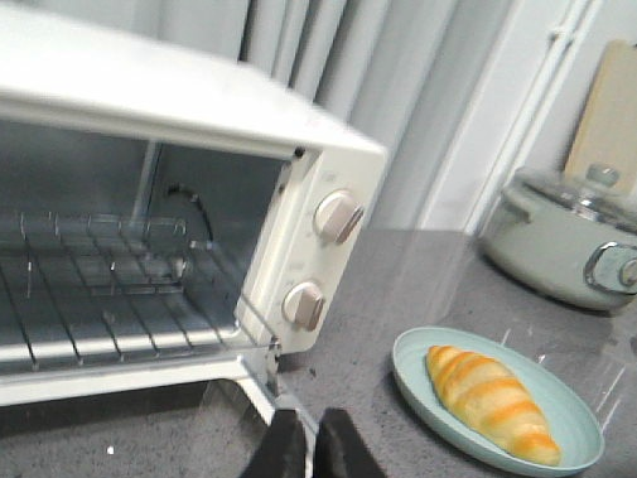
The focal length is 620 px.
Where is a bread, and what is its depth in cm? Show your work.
Pixel: (477, 387)
Opposite edges: (427, 356), (554, 441)
Span in the image = √((554 − 427)² + (441 − 356)²) = 153 px
Real span ≈ 13.4 cm
Distance = focal length × real span / span in the image = 620 × 13.4 / 153 = 54.3 cm
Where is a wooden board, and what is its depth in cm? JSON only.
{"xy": [631, 85], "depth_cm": 110.8}
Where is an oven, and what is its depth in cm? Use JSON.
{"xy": [138, 213], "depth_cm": 59.2}
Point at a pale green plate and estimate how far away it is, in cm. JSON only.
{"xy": [574, 428], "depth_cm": 59.5}
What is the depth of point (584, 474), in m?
0.538
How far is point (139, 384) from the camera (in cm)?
39.7
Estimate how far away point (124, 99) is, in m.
0.331
